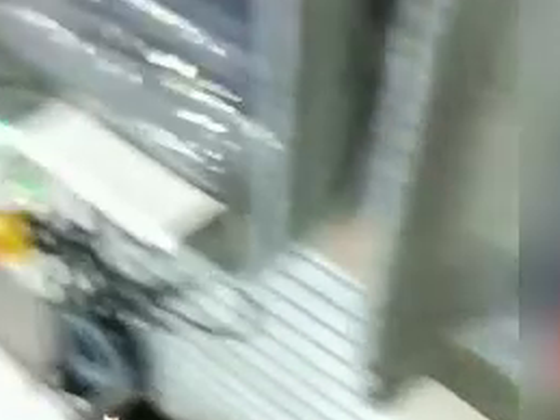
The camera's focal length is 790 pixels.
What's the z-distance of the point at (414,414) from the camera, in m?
about 0.303 m

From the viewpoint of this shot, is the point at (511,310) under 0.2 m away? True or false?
false

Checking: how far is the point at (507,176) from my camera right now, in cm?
about 28.2 cm

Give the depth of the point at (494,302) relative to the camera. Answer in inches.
about 12.7 in

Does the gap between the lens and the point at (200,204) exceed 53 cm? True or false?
false

